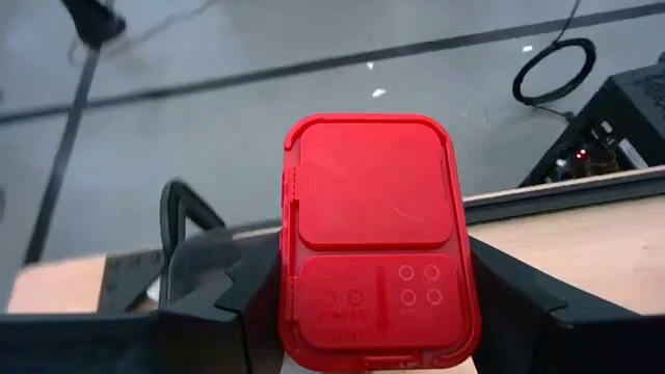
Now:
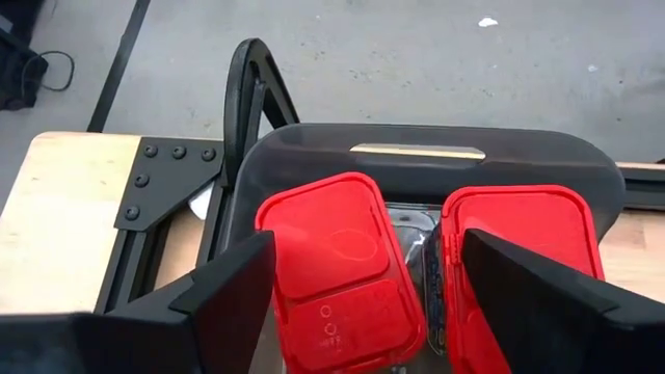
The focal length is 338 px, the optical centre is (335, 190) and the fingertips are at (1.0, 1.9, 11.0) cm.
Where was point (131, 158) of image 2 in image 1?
[101, 272]
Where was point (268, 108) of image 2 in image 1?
[192, 217]
